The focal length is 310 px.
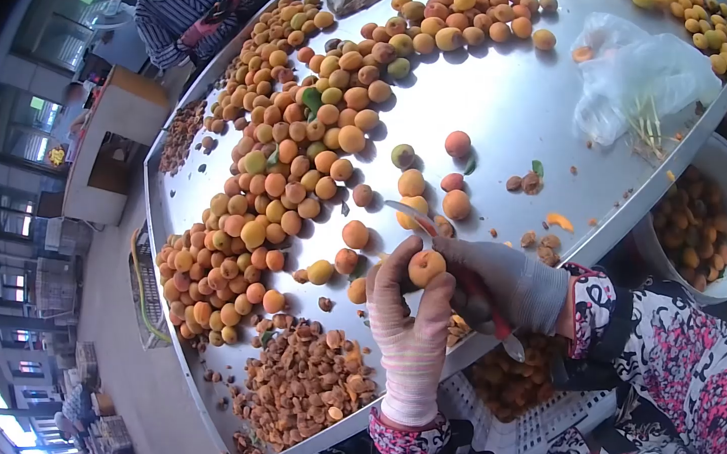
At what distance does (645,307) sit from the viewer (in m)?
0.18

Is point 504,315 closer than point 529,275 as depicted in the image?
No

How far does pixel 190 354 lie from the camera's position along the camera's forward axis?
60.6 centimetres

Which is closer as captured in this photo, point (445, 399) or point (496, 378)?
point (445, 399)

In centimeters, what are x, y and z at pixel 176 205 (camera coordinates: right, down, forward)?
(-55.9, -7.5, 79.6)

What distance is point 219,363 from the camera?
1.921ft

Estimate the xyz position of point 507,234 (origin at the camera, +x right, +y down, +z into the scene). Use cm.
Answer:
(18.3, 0.8, 36.7)

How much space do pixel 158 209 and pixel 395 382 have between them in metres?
0.94

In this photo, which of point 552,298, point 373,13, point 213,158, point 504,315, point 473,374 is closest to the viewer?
point 552,298

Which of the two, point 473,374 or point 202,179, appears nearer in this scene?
point 473,374

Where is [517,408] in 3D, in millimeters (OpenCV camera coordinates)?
(360, 438, 584)

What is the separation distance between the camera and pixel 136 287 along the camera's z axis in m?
1.26

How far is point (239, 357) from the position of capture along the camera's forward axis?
0.55 metres

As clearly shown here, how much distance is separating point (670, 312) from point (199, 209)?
0.91 metres

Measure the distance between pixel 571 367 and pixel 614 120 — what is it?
34.3 centimetres

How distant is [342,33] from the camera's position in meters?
0.61

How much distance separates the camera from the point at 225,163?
72.7 cm

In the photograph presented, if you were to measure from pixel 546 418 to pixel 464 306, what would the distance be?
0.50 meters

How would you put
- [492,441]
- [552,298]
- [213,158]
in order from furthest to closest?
[213,158] > [492,441] > [552,298]

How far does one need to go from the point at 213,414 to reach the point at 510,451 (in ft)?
2.17

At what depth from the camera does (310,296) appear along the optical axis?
0.50m

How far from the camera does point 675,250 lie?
0.35 meters

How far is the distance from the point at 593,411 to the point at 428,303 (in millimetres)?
453
